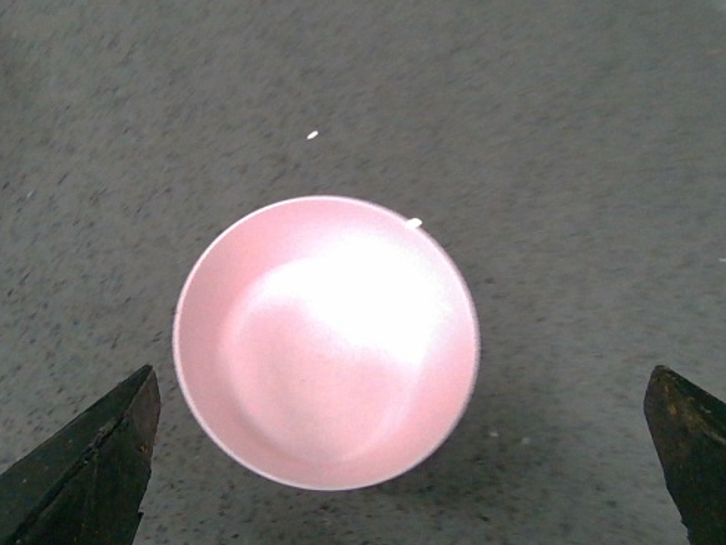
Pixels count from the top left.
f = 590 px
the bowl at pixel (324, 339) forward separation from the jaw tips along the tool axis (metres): 0.140
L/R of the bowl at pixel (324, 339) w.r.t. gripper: left
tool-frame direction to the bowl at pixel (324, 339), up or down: down
